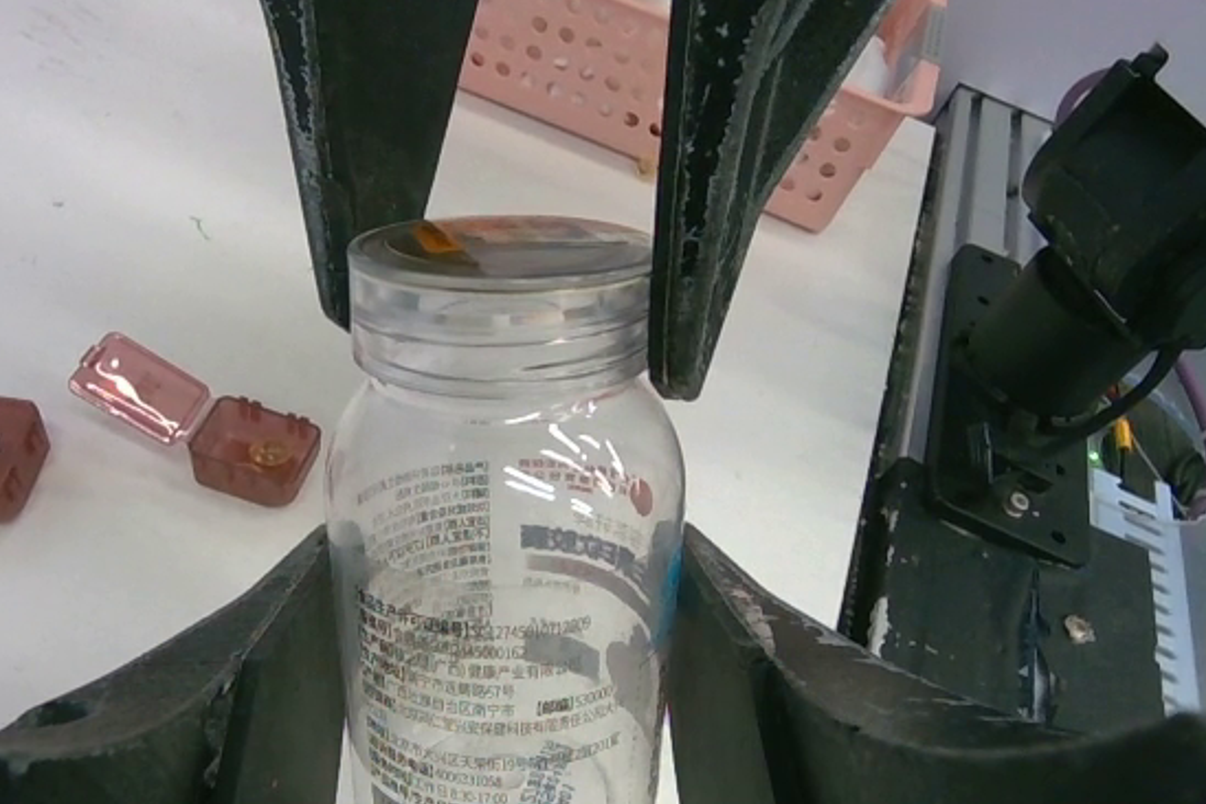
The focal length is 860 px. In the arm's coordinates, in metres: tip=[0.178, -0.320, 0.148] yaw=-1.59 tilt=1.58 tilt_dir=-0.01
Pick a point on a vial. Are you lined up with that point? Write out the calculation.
Vial: pixel (506, 475)
Where the gripper would land if lowered vertically: (509, 542)
Error right in the picture ≈ -0.009 m
Error up in the picture ≈ -0.022 m (measured in the arm's xy plane; from this camera angle, the point appears above the landing spot)
Picture right, in the arm's axes = (cos(yaw), sin(yaw)) = (cos(-1.59), sin(-1.59)) = (-0.019, -1.000)
Picture up, in the arm's axes = (-sin(yaw), cos(yaw)) = (1.000, -0.019)
Move = error right * picture right + error up * picture up = -0.009 * (-0.019, -1.000) + (-0.022) * (1.000, -0.019) = (-0.022, 0.009) m
Target = tip + move = (0.178, -0.320) + (-0.022, 0.009) = (0.156, -0.311) m
Length of the move = sqrt((-0.022)^2 + 0.009^2) = 0.024 m
Lined up (within 0.02 m)? 0.024 >= 0.02, so no
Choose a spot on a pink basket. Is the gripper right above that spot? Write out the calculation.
Pink basket: pixel (561, 49)
Where the gripper would land if lowered vertically: (509, 542)
Error right in the picture ≈ 0.037 m
Error up in the picture ≈ 0.350 m
Picture right, in the arm's axes = (cos(yaw), sin(yaw)) = (cos(-1.59), sin(-1.59)) = (-0.019, -1.000)
Picture up, in the arm's axes = (-sin(yaw), cos(yaw)) = (1.000, -0.019)
Move = error right * picture right + error up * picture up = 0.037 * (-0.019, -1.000) + 0.350 * (1.000, -0.019) = (0.349, -0.044) m
Target = tip + move = (0.178, -0.320) + (0.349, -0.044) = (0.527, -0.364) m
Length of the move = sqrt(0.349^2 + (-0.044)^2) = 0.352 m
Lined up (within 0.02 m)? 0.352 >= 0.02, so no
